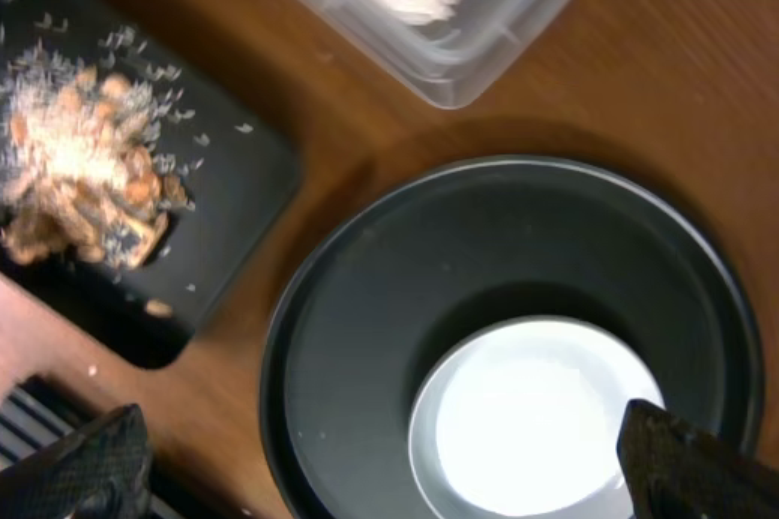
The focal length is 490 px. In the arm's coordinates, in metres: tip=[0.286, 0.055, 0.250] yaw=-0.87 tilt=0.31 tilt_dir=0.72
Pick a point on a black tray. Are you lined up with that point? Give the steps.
Black tray: pixel (242, 186)
Where the gripper would land: (388, 250)
Gap right in the picture ≈ -0.105 m
Gap up in the picture ≈ 0.045 m
Picture right, in the arm's axes = (cos(yaw), sin(yaw)) = (cos(-0.87), sin(-0.87)) = (0.645, -0.764)
Picture up, in the arm's axes = (-sin(yaw), cos(yaw)) = (0.764, 0.645)
Move = gap right × picture right + gap up × picture up = -0.105 × (0.645, -0.764) + 0.045 × (0.764, 0.645) = (-0.033, 0.109) m
Target = tip + move = (0.286, 0.055) + (-0.033, 0.109) = (0.253, 0.164) m
Length of the move = √((-0.033)² + 0.109²) = 0.114 m
Lined up (within 0.02 m)? 0.114 ≥ 0.02, so no
